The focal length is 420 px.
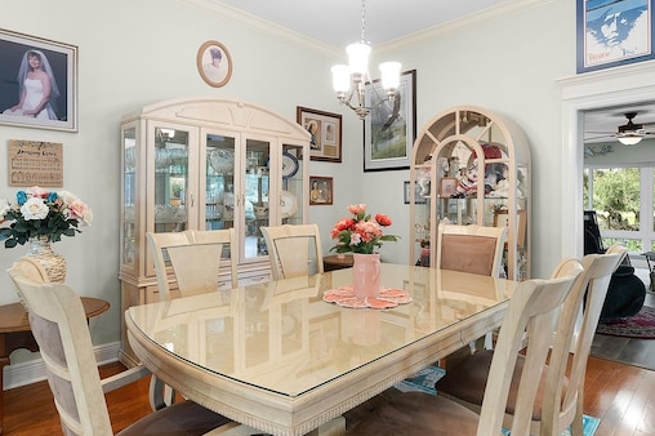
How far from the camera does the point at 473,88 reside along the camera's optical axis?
3.71 metres

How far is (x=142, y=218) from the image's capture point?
278cm

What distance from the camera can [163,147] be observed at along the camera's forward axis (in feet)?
9.41

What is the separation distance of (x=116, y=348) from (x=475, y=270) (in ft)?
8.38

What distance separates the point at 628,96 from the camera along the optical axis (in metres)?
2.85

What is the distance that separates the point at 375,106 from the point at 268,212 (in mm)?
1871

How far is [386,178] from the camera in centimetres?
447

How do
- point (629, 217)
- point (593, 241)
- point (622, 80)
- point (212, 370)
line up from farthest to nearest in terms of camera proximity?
point (629, 217) → point (593, 241) → point (622, 80) → point (212, 370)

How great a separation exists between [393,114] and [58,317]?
3.94 metres

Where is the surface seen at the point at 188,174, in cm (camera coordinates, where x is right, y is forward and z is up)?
(-99, 299, 31)

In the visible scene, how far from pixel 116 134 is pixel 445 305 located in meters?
2.55

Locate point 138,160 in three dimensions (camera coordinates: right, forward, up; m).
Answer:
(-1.24, 2.76, 0.38)

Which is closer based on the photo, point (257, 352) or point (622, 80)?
point (257, 352)

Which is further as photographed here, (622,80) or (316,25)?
(316,25)

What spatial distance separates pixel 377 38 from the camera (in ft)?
13.7

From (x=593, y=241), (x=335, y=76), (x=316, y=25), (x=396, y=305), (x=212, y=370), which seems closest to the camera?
(x=212, y=370)

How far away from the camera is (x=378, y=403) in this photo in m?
1.64

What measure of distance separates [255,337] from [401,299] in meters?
0.69

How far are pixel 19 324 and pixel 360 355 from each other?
189cm

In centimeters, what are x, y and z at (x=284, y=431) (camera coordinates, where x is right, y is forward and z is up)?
(-9, 93, -46)

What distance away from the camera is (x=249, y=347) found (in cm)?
125

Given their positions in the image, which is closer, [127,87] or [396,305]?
[396,305]

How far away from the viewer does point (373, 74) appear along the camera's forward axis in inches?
179
